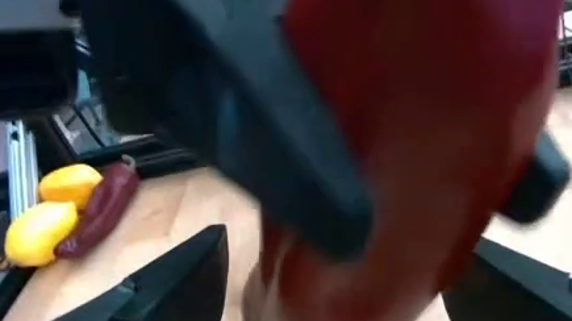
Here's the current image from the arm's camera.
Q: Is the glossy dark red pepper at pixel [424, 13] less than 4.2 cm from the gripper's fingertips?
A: no
